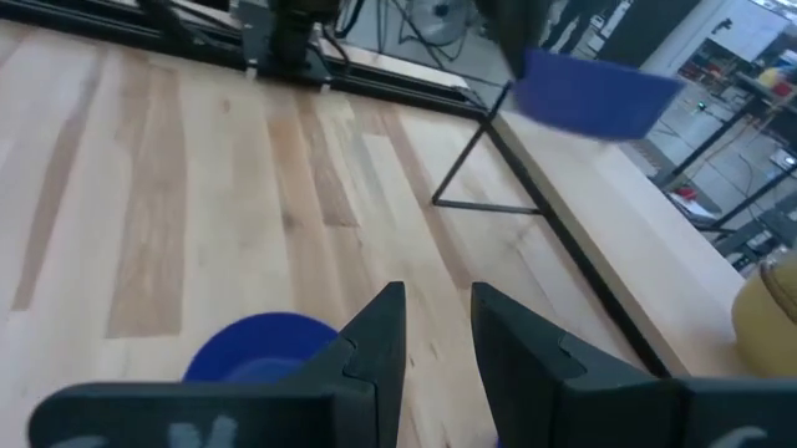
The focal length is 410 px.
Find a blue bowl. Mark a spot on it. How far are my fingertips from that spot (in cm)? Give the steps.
Where the fingertips would meet: pixel (439, 294), depth ≈ 10.9 cm
Blue bowl: pixel (593, 98), depth ≈ 26.0 cm
Forward = object depth − fingertip depth = 26.0 − 10.9 = 15.1 cm
Right of the fingertips ≈ 11.4 cm
Down from the fingertips ≈ -10.1 cm
Total distance = √(forward² + right² + down²) = √(15.1² + 11.4² + (-10.1)²) = 21.4 cm
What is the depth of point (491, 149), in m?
0.70
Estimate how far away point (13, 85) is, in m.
0.38
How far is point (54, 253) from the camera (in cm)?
29.0
